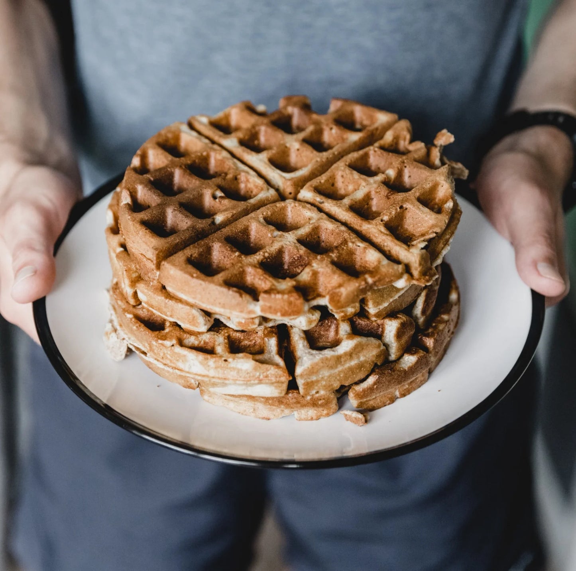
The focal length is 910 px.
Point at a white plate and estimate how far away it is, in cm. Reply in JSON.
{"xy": [289, 439], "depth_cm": 43.3}
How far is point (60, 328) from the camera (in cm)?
47.2
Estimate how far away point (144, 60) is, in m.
0.59
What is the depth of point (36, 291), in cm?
47.6
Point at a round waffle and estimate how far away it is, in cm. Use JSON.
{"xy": [287, 257], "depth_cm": 45.6}
